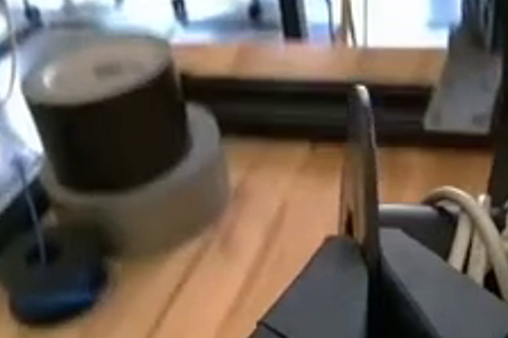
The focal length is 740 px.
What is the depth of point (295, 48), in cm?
75.0
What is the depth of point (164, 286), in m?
0.49
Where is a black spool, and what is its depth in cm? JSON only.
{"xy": [100, 89], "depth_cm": 47.9}
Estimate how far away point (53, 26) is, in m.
3.23
